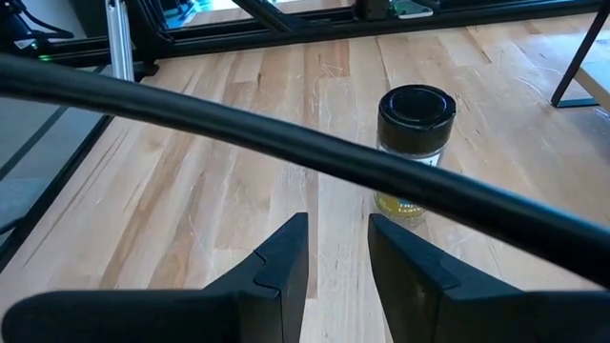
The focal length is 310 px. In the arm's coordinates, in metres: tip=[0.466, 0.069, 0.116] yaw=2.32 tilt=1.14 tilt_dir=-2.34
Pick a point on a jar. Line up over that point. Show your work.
Jar: pixel (416, 143)
Going straight down, the gripper lands at: (348, 335)
Gap right in the image ≈ 0.047 m
Gap up in the image ≈ 0.071 m
Image right, in the arm's axes = (cos(yaw), sin(yaw)) = (cos(2.32), sin(2.32)) = (-0.681, 0.732)
Image up, in the arm's axes = (-sin(yaw), cos(yaw)) = (-0.732, -0.681)
Move = gap right × image right + gap up × image up = 0.047 × (-0.681, 0.732) + 0.071 × (-0.732, -0.681) = (-0.084, -0.014) m
Goal = tip + move = (0.466, 0.069) + (-0.084, -0.014) = (0.382, 0.055) m
Distance to move = √((-0.084)² + (-0.014)²) = 0.085 m
Lined up before the move (within 0.02 m)? 0.085 ≥ 0.02, so no
